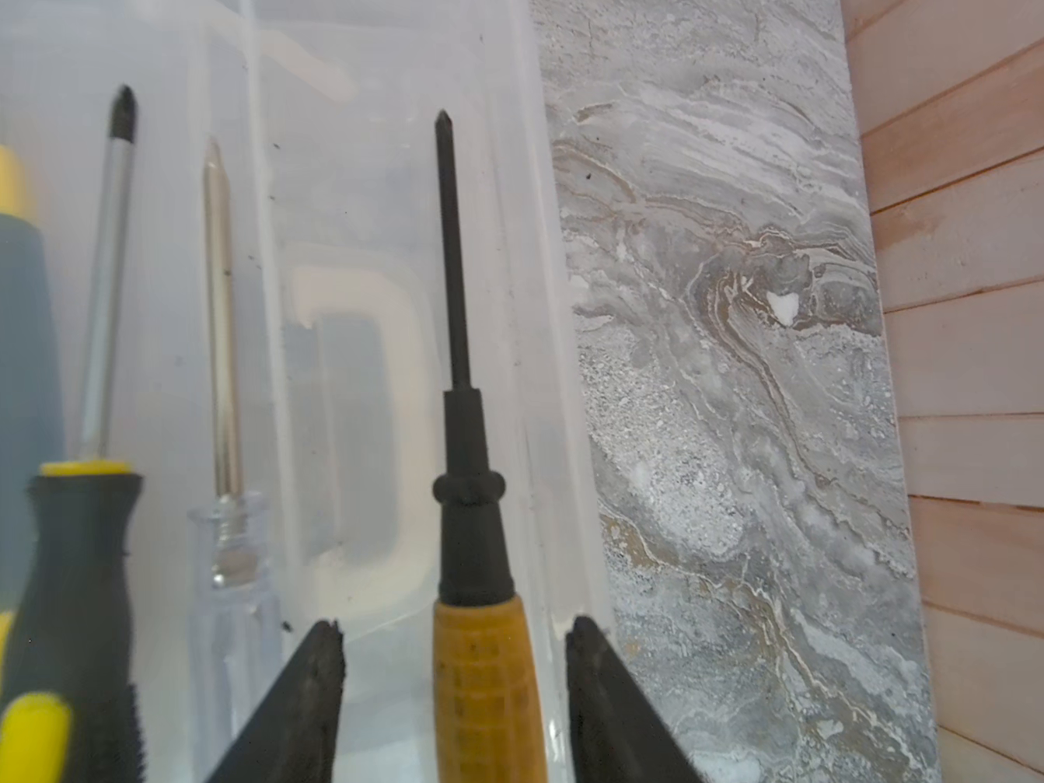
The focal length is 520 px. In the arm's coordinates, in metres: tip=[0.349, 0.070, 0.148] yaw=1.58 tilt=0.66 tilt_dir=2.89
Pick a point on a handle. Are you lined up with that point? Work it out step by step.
Handle: at (497, 747)
Going straight down, the gripper lands at: (442, 649)
Gap right in the picture ~ 0.007 m
Gap up in the picture ~ -0.010 m
Picture right, in the arm's axes = (cos(yaw), sin(yaw)) = (cos(1.58), sin(1.58)) = (-0.009, 1.000)
Picture up, in the arm's axes = (-sin(yaw), cos(yaw)) = (-1.000, -0.009)
Move = gap right * picture right + gap up * picture up = 0.007 * (-0.009, 1.000) + (-0.010) * (-1.000, -0.009) = (0.010, 0.007) m
Goal = tip + move = (0.349, 0.070) + (0.010, 0.007) = (0.359, 0.077) m
Distance to move = sqrt(0.010**2 + 0.007**2) = 0.012 m
Lined up (within 0.02 m)? 0.012 < 0.02, so yes
